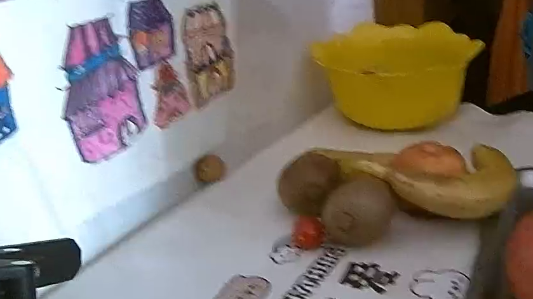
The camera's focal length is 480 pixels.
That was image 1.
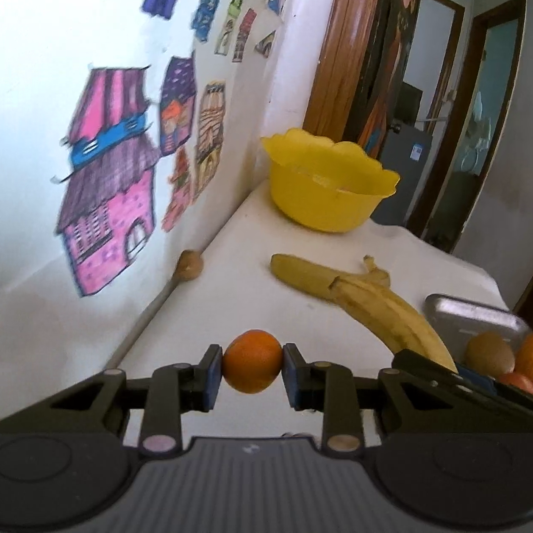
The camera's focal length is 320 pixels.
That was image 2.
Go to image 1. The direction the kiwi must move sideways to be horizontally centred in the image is left.
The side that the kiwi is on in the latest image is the right.
